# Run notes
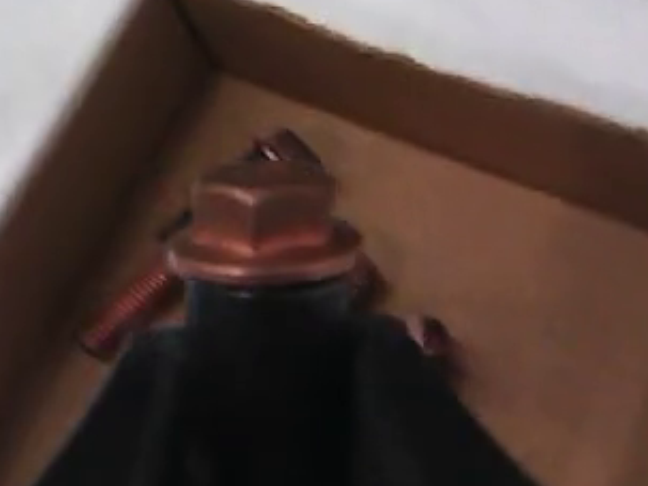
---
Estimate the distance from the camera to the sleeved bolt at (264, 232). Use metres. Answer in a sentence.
The estimated depth of the sleeved bolt at (264, 232) from the camera is 0.100 metres.
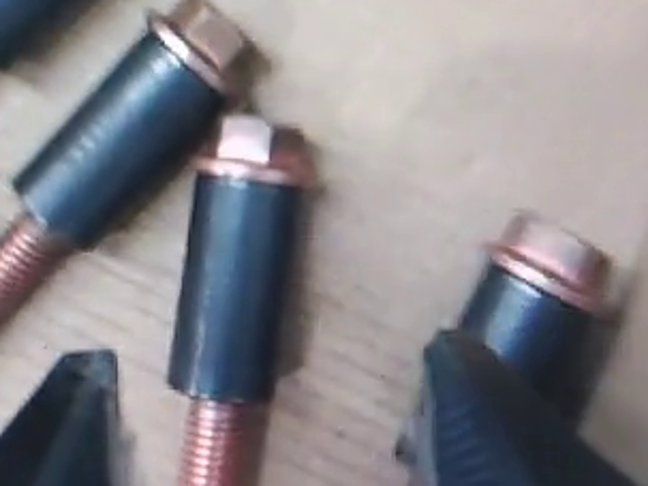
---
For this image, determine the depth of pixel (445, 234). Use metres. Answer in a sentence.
Looking through the camera, pixel (445, 234) is about 0.165 metres away.
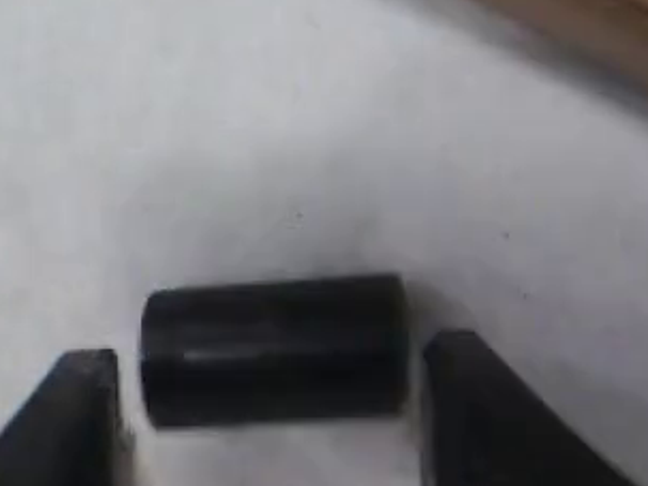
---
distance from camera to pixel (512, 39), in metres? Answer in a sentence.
In this image, the depth of pixel (512, 39) is roughly 0.132 metres.
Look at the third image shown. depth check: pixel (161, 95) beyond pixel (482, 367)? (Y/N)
Y
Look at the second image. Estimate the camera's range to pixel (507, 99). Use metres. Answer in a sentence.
The distance between the lens and pixel (507, 99) is 0.163 metres.
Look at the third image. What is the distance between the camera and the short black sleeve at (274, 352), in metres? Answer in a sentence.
The camera is separated from the short black sleeve at (274, 352) by 0.129 metres.
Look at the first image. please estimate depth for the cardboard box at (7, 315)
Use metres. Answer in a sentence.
The distance between the lens and the cardboard box at (7, 315) is 0.237 metres.
